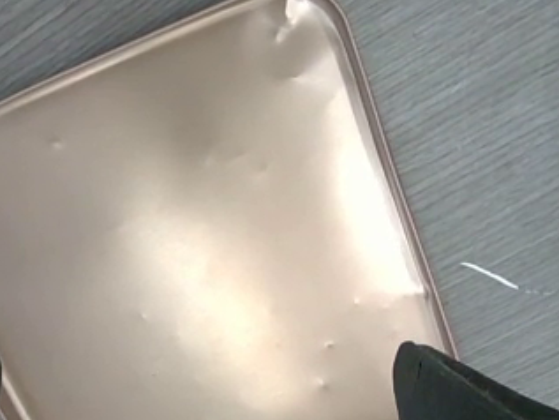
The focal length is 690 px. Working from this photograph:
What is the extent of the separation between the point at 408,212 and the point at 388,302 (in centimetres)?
3.7

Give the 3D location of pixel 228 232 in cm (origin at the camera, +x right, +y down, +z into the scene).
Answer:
(-2.0, 0.9, 27.1)

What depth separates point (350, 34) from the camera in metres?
0.25

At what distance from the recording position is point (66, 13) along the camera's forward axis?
0.25 m

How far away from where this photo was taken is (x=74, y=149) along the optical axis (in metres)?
0.26

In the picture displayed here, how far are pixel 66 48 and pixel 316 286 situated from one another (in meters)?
0.13

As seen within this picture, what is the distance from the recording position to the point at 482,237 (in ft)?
0.89

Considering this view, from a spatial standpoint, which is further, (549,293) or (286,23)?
(549,293)

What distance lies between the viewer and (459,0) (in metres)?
0.25

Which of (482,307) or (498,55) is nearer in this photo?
(498,55)

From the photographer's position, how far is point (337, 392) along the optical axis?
287mm

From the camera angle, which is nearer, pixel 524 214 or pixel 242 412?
pixel 524 214

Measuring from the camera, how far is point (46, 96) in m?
0.26

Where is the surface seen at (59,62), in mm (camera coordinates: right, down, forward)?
(-82, -55, 256)

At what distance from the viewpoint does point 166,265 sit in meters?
0.28

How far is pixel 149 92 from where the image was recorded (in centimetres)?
25.8

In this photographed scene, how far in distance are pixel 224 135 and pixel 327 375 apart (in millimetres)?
107

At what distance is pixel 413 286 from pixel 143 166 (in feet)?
0.38

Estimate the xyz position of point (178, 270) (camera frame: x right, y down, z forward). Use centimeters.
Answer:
(-4.0, 2.4, 27.5)

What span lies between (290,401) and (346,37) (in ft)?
0.48

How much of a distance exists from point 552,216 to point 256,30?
12.9 centimetres
